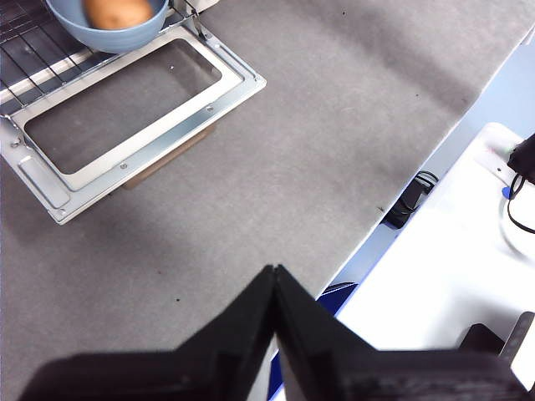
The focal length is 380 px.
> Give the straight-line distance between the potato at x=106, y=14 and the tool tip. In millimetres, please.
about 428 mm
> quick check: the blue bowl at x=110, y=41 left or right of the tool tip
left
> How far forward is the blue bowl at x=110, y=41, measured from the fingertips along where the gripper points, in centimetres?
about 33.1 cm
